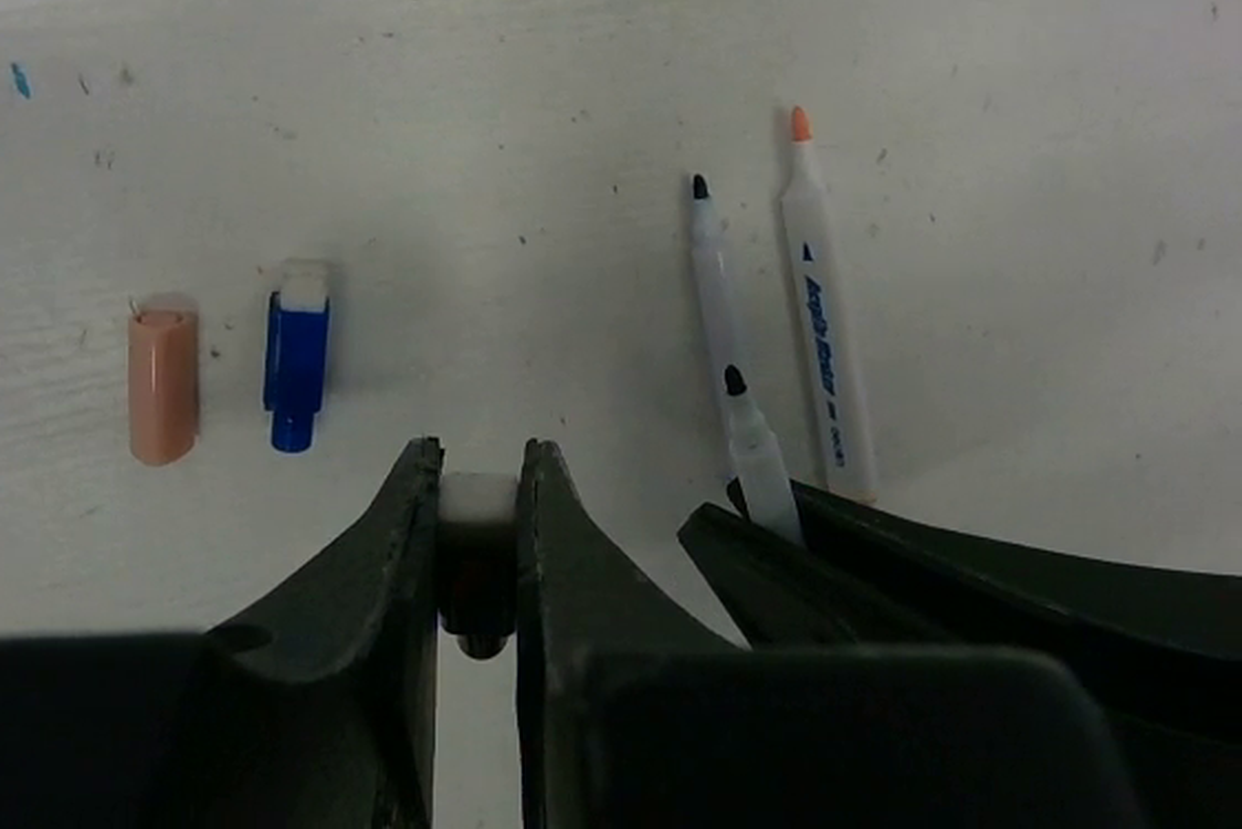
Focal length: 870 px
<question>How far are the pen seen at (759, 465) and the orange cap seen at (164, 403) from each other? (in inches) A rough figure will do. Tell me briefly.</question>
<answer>Just about 5in.</answer>
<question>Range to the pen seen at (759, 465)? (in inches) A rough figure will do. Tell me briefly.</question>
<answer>6in.</answer>
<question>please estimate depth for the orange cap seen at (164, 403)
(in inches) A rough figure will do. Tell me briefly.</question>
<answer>The orange cap seen at (164, 403) sits about 7in away.</answer>
